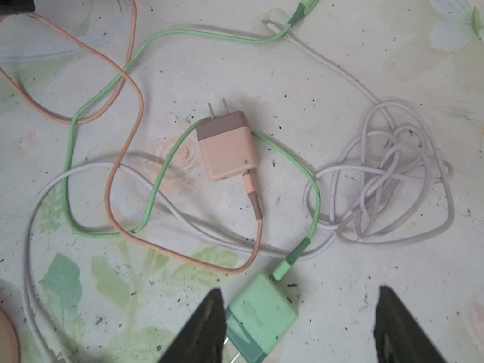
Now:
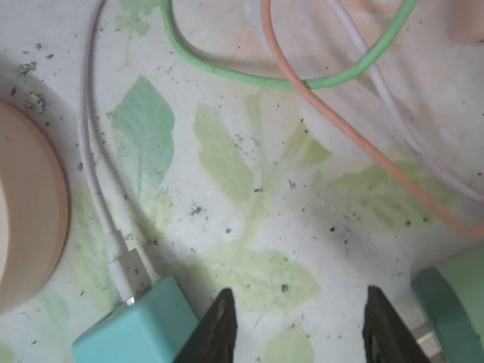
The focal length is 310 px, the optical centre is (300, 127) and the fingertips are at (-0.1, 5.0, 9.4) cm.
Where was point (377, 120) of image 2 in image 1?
[188, 232]
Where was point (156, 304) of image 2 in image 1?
out of view
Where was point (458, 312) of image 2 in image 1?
[230, 314]
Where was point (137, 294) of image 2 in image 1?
out of view
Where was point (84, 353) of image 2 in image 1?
out of view
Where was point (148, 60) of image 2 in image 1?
[60, 242]
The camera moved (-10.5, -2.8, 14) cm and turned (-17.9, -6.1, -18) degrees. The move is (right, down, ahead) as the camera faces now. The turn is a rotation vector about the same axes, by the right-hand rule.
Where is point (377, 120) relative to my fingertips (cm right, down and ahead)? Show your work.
Match in image 1: (188, 232)
Lens distortion: small
With the camera's turn undone = (188, 232) rotated by (17.9, 6.1, 18) degrees = (217, 100)
Shift in x = 217 - 377 = -160 px
Pixels from centre = 217 - 300 = -83 px
Depth = (focal length * move right - pixels from centre * move ahead) / shift = (310 * (-10.5) - (-83) * 14) / (-160) = (-3255 - (-1162)) / (-160) = -2093 / (-160) = 13.1 cm
Right of the camera = (x - centre x) * depth / focal length = (377 - 300) * 13.1 / 310 = 3.3 cm
Down from the camera = (y - centre y) * depth / focal length = (120 - 127) * 13.1 / 310 = -0.3 cm
From the fingertips = (right, down, depth) - fingertips = (3.3, -0.3, 13.1) - (-0.1, 5.0, 9.4) = (3.4, -5.3, 3.7) cm
Between the fingers? no
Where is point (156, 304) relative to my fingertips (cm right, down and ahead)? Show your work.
Match in image 1: out of view, so can't triangulate
Estimated depth ≈ 12.6 cm
Right of the camera ≈ -5.8 cm
Down from the camera ≈ 6.7 cm
From the fingertips = (right, down, depth) - fingertips = (-5.8, 6.7, 12.6) - (-0.1, 5.0, 9.4) = (-5.7, 1.7, 3.2) cm
Between the fingers? no
